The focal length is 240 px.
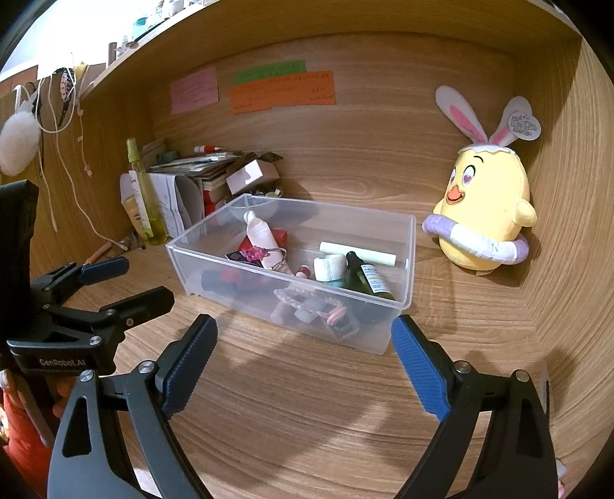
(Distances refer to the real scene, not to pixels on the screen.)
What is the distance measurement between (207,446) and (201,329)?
12.8cm

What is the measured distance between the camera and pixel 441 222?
0.255 metres

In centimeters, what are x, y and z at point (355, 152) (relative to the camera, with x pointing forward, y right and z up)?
(37.9, 9.1, 17.8)

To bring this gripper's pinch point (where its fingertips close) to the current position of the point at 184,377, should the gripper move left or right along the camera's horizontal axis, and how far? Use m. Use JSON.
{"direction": "left", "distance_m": 0.046}

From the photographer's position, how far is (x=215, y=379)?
18.7 centimetres

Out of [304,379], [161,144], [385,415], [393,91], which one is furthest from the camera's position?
[161,144]

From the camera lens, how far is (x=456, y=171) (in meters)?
0.264

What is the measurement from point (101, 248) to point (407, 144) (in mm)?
660

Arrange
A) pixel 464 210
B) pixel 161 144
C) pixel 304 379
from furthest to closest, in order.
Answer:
pixel 161 144
pixel 464 210
pixel 304 379

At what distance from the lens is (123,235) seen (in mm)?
455

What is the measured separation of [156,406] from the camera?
0.052m

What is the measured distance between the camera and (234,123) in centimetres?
41.6

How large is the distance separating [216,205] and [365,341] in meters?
0.347

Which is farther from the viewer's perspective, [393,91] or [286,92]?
[286,92]

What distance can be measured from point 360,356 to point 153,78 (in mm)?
663

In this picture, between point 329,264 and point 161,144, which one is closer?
point 329,264

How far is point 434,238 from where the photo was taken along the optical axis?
0.357 m

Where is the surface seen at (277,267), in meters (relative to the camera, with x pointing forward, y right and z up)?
(0.273, -0.029, -0.015)

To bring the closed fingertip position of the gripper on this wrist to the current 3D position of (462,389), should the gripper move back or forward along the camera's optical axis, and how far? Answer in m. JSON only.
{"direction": "back", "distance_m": 0.072}

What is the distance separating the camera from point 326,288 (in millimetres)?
177

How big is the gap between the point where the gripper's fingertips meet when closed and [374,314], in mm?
69

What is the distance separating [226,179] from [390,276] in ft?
1.060

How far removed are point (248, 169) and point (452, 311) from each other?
14.79 inches

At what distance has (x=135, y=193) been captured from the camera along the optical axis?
35.6cm

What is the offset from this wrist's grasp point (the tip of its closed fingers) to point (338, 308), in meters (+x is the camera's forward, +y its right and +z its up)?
(0.054, 0.027, -0.006)

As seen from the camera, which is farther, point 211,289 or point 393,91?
point 393,91

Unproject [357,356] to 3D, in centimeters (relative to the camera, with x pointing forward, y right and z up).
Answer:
(20.2, 5.1, -9.5)
